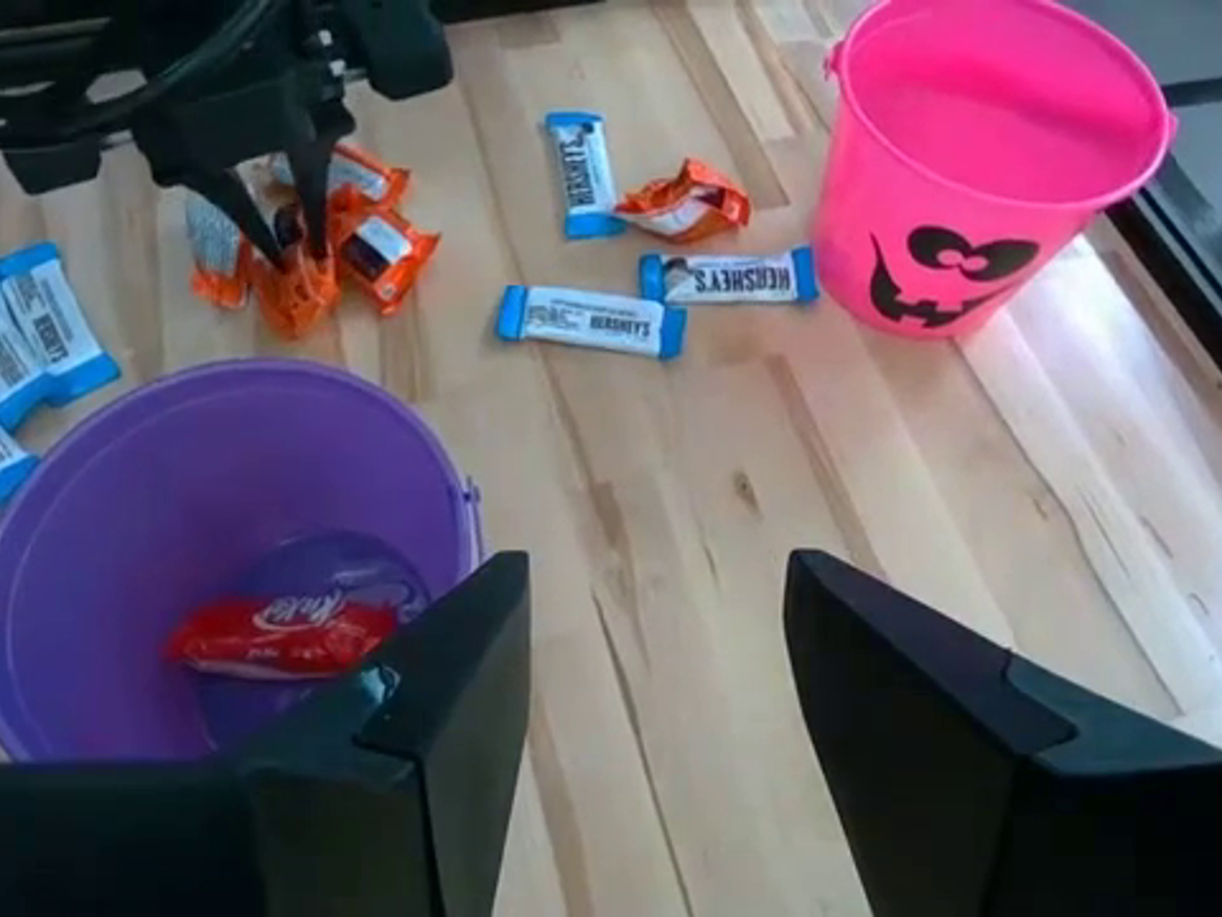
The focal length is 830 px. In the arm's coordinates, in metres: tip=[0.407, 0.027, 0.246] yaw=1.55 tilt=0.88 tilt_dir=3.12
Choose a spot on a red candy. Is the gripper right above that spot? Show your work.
Red candy: pixel (278, 627)
Going straight down, the gripper lands at: (632, 815)
Error right in the picture ≈ -0.141 m
Error up in the picture ≈ 0.065 m
Picture right, in the arm's axes = (cos(yaw), sin(yaw)) = (cos(1.55), sin(1.55)) = (0.021, 1.000)
Picture up, in the arm's axes = (-sin(yaw), cos(yaw)) = (-1.000, 0.021)
Move = error right × picture right + error up × picture up = -0.141 × (0.021, 1.000) + 0.065 × (-1.000, 0.021) = (-0.068, -0.140) m
Goal = tip + move = (0.407, 0.027) + (-0.068, -0.140) = (0.339, -0.113) m
Distance to move = √((-0.068)² + (-0.140)²) = 0.156 m
Lined up (within 0.02 m)? 0.156 ≥ 0.02, so no
